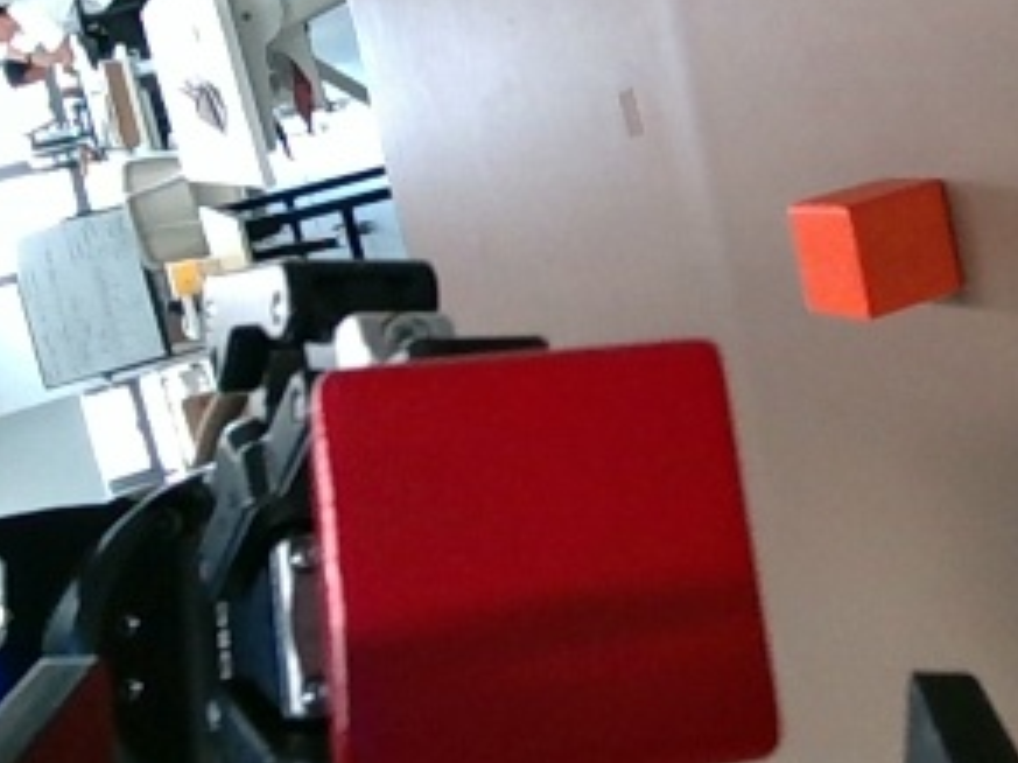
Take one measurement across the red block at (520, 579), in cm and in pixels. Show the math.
Actual size ≈ 5.1 cm
Opposite edges: (328, 604), (751, 551)
Size in the image = √((751 - 328)² + (604 - 551)²) = 426 px
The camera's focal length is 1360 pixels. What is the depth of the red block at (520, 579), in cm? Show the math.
Depth = focal length × actual size / size in the image = 1360 × 5.1 / 426 = 16.3 cm
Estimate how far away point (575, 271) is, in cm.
102.8
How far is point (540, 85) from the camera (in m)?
1.00
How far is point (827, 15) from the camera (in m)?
0.62
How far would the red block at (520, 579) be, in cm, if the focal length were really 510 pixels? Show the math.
Depth = focal length × actual size / size in the image = 510 × 5.1 / 426 = 6.1 cm
